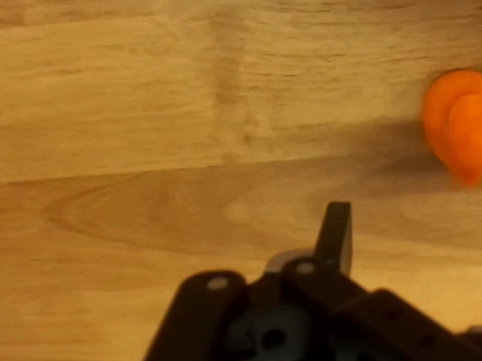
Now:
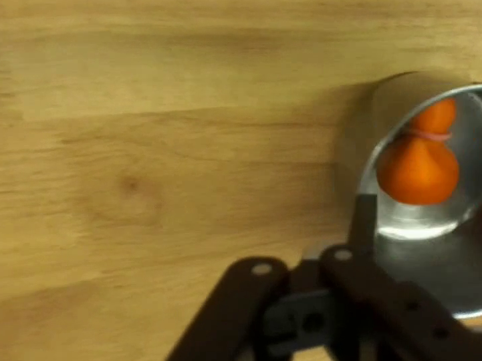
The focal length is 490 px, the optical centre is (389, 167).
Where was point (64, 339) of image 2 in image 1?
[441, 198]
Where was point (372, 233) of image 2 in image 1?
on the gripper
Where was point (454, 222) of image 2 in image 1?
out of view
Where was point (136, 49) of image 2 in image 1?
out of view
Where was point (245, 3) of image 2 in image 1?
out of view
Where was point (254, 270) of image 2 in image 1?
on the gripper
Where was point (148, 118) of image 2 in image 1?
out of view
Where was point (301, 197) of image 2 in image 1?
out of view
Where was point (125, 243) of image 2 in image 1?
out of view
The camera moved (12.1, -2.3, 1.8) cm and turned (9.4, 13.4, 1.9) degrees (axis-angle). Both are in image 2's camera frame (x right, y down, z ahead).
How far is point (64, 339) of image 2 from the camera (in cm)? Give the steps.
Same point in image 1: (441, 198)
Lens distortion: small
Corrected for the turn = (441, 198) rotated by (-9.4, -13.4, -1.9) degrees = (328, 281)
Shift in x = 328 - 64 = 264 px
Pixels from centre = 328 - 389 = -61 px
Depth = (focal length · move right - pixels from centre · move ahead) / shift = (490 · 12.1 - (-61) · 1.8) / 264 = (5929 - (-109.8)) / 264 = 6038.8 / 264 = 22.9 cm
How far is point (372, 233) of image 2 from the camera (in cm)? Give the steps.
Same point in image 1: it moves with the camera, so can't triangulate
Estimated depth ≈ 13.3 cm
